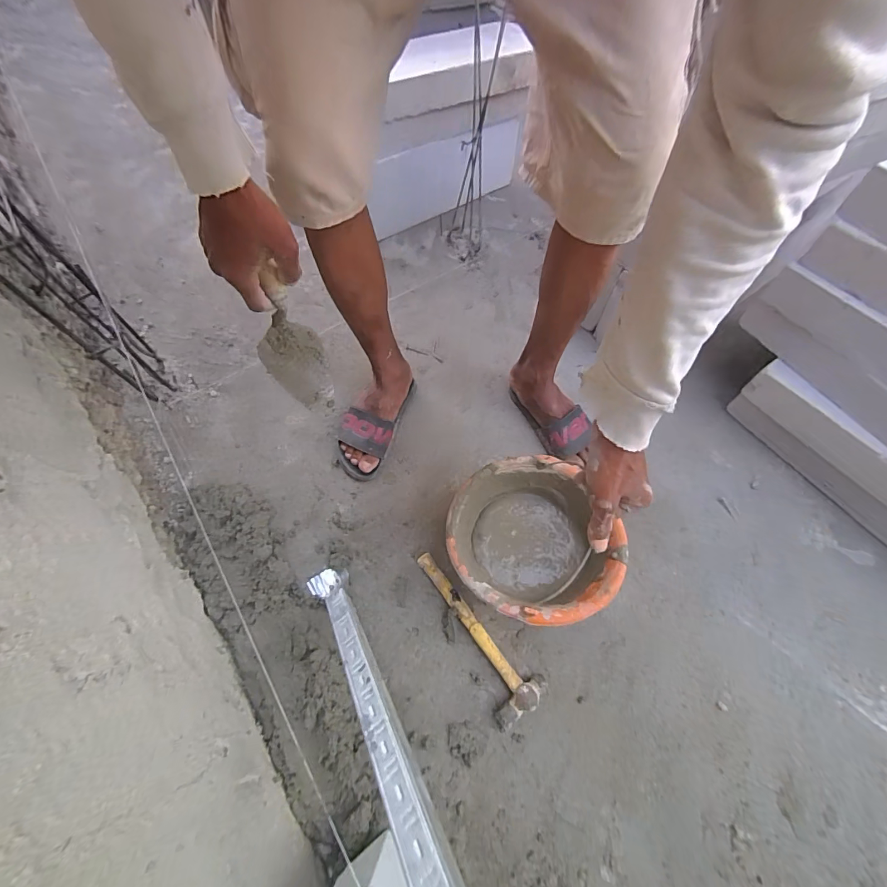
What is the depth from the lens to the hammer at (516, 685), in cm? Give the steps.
Edge pixels: (425, 553), (511, 727)
True size across the view ≈ 32.9 cm
Apparent size = sqrt((511 - 425)^2 + (727 - 553)^2) = 194 px
Focal length ≈ 410 px
Distance = focal length * true size / apparent size = 410 * 32.9 / 194 = 69.5 cm
